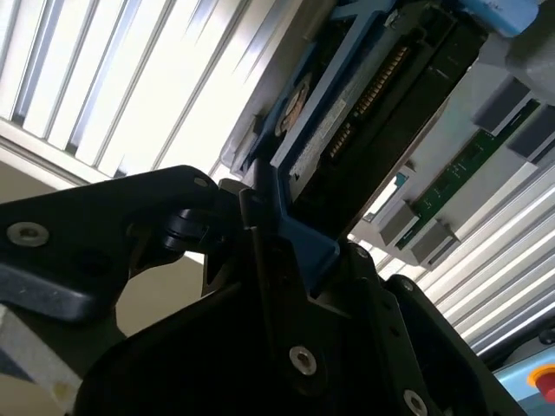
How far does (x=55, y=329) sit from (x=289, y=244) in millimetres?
58

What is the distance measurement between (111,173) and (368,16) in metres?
0.23

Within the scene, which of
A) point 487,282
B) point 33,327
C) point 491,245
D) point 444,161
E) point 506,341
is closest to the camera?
point 33,327

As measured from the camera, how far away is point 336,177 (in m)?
0.12

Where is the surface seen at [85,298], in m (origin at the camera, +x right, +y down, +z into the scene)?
(-0.036, 0.017, 0.063)

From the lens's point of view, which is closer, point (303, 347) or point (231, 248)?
point (303, 347)

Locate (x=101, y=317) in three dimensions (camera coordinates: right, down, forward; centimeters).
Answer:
(-3.4, 2.1, 6.6)

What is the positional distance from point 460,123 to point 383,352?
226 mm

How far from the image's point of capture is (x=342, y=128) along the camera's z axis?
11.6cm

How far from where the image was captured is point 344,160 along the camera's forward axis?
0.12m

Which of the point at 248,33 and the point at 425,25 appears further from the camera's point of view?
the point at 248,33

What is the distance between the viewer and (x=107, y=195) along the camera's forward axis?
0.09 m

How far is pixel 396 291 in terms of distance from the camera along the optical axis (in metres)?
0.11

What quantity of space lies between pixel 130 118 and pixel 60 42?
0.208ft

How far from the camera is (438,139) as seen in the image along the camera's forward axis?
25.4 cm

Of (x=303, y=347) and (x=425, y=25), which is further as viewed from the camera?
(x=425, y=25)

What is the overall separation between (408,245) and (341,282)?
0.662 feet

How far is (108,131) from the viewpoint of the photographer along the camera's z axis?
258mm

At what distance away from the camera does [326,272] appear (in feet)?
0.40

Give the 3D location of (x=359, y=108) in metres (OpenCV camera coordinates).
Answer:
(0.028, -0.033, 0.114)

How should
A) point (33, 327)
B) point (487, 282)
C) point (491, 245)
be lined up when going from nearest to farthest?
point (33, 327), point (491, 245), point (487, 282)

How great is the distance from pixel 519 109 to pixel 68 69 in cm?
30.8

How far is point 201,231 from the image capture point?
0.11 m
